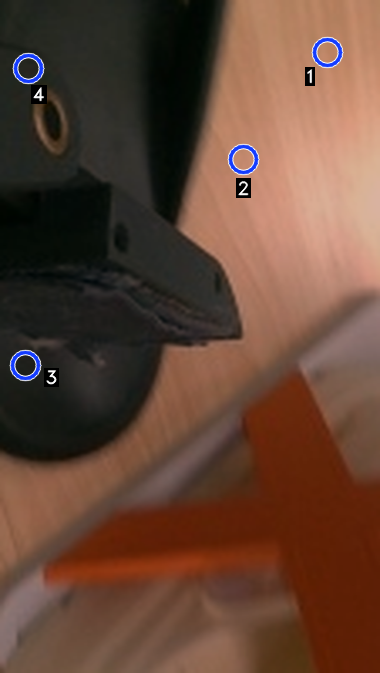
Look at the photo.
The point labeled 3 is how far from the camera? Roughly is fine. 231 mm, roughly.
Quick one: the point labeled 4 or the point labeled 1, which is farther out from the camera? I'd go with the point labeled 1.
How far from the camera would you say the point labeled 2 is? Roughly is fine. 315 mm, roughly.
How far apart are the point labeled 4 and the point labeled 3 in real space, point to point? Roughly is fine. Roughly 169 mm in a straight line.
